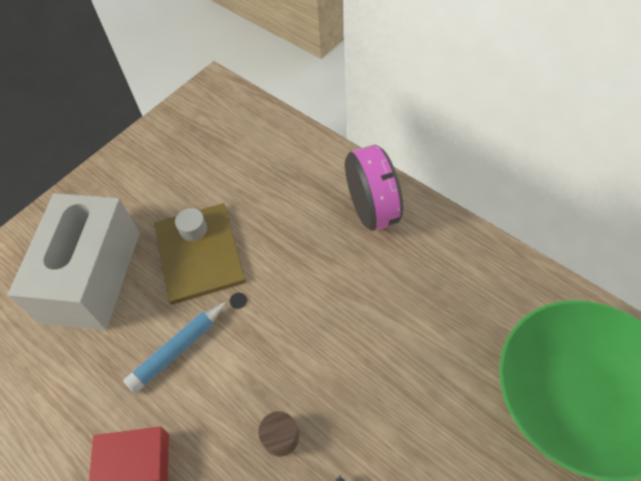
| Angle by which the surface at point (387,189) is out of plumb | 48 degrees |
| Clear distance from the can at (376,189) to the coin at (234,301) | 14 cm |
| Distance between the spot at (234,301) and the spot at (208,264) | 5 cm |
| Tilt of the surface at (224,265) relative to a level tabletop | 0 degrees |
